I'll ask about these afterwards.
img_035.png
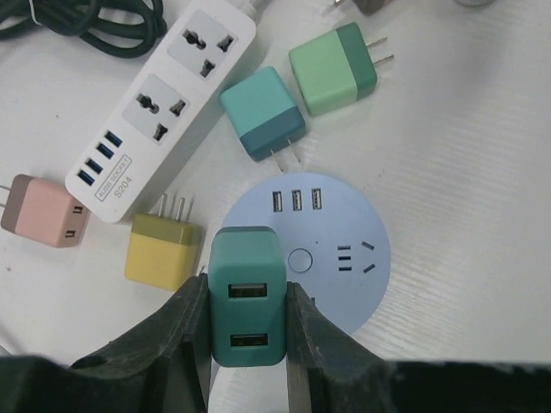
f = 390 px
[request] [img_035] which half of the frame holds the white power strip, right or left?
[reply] left
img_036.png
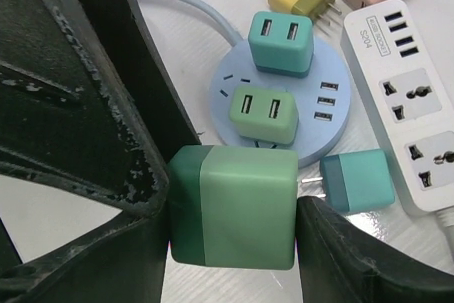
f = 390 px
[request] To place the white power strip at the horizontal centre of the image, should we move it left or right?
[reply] left
